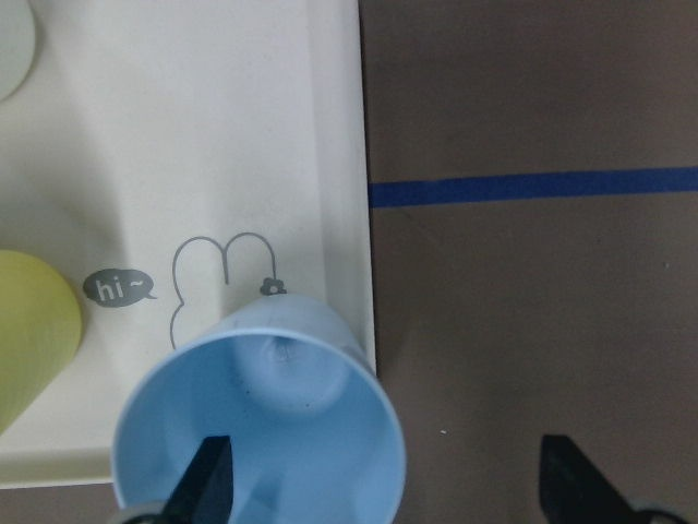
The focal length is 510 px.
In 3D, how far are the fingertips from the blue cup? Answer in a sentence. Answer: Measured at the fingertips, my distance to the blue cup is 7.1cm.
